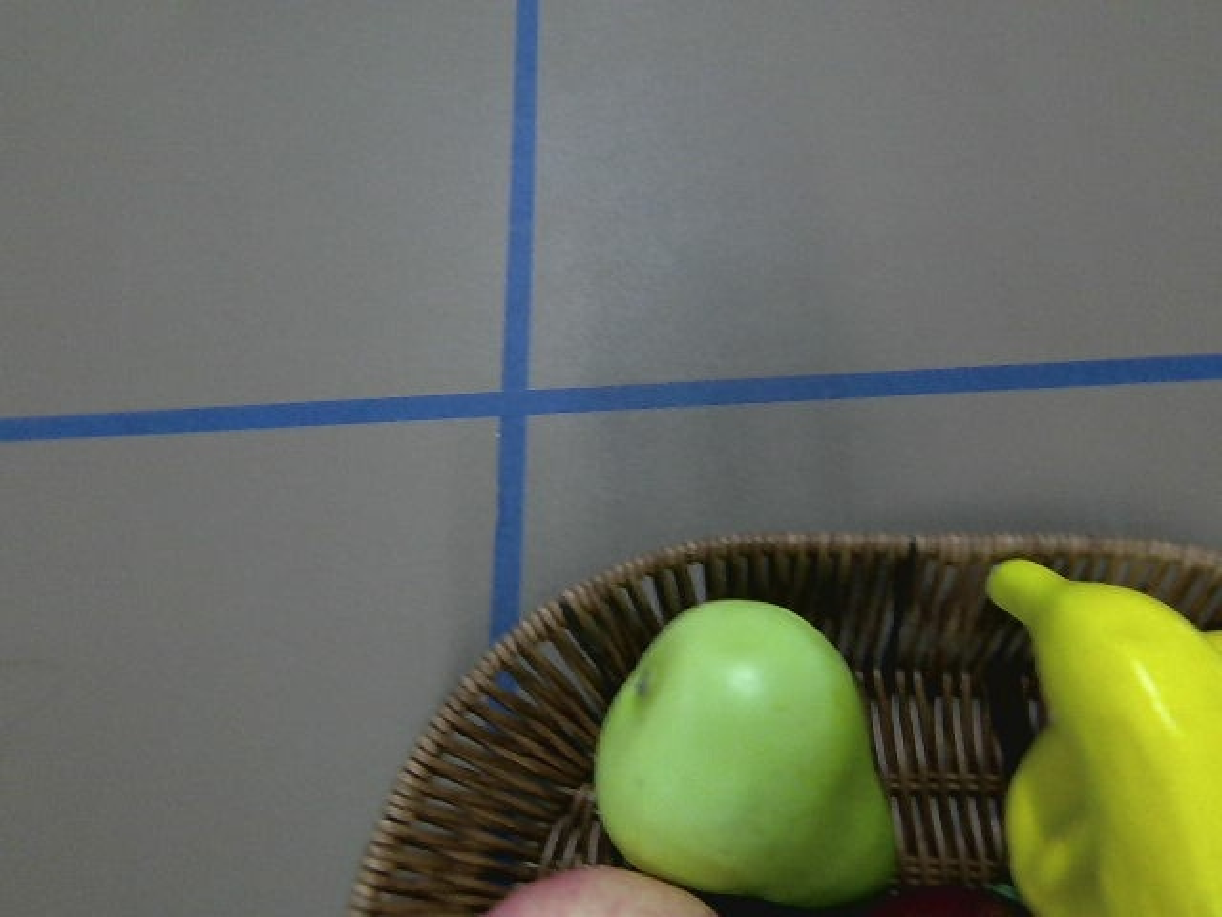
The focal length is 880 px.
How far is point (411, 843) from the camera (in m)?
0.250
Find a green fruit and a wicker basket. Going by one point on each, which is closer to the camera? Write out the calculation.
Green fruit: at (736, 778), depth ≈ 20.7 cm
Wicker basket: at (489, 807), depth ≈ 26.4 cm
Comparison: 20.7 < 26.4
Answer: green fruit
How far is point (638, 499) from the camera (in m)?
0.311
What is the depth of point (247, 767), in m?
0.287
